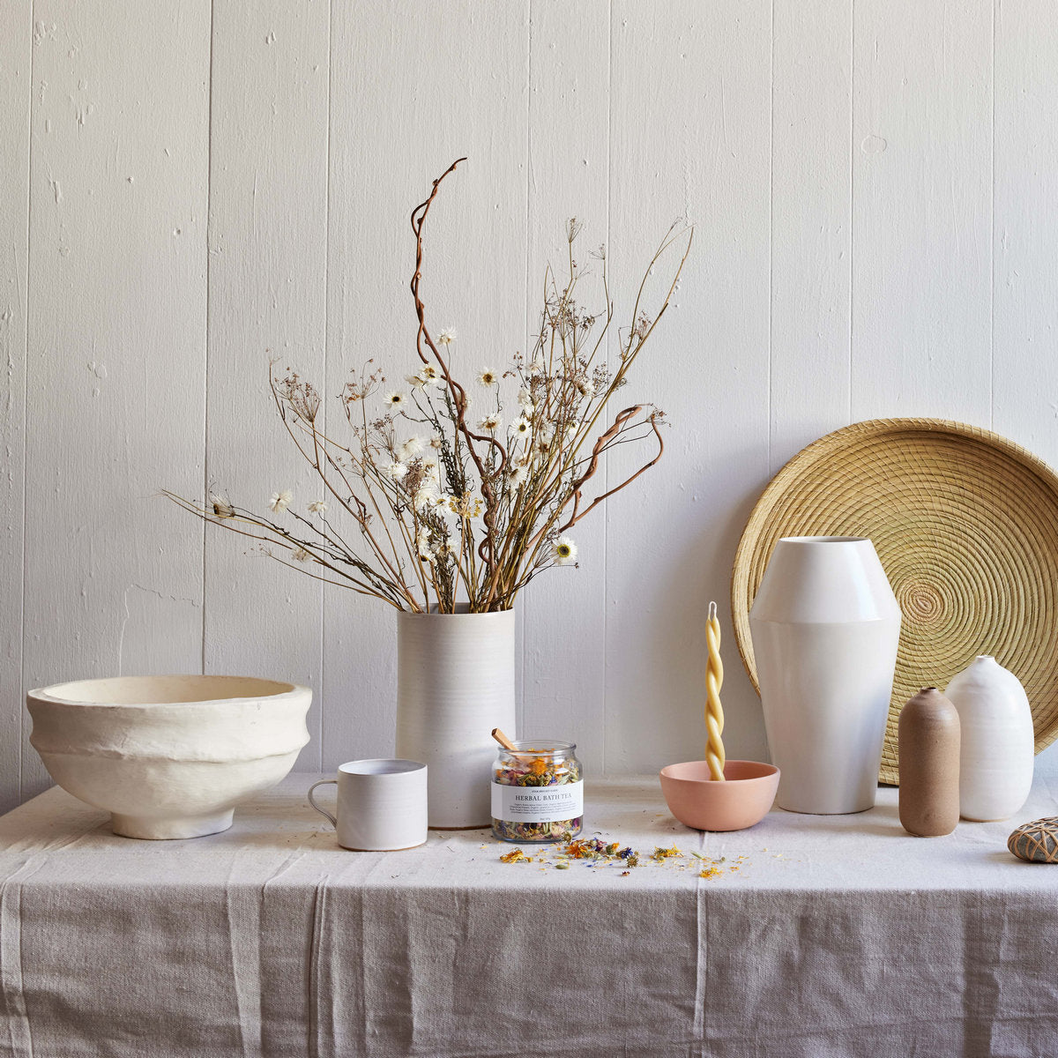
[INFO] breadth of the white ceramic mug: 0.1 metres.
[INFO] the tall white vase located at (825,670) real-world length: 0.3 metres.
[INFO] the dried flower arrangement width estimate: 0.6 metres.
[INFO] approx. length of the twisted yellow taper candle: 0.2 metres.
